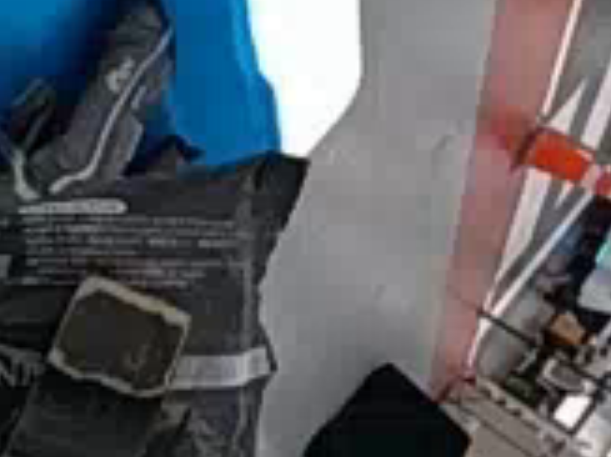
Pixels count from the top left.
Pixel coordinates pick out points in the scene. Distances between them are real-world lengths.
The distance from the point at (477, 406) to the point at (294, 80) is 23.4 ft.
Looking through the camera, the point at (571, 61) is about 16.0 ft away.
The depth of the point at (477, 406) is 24.4 ft.
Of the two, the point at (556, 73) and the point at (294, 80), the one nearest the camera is the point at (294, 80).
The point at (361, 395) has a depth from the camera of 16.4 ft.
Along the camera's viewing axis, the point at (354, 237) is 11.8 ft out.
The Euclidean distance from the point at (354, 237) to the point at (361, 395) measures 5.7 ft.
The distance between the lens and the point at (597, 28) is 16.2 ft.
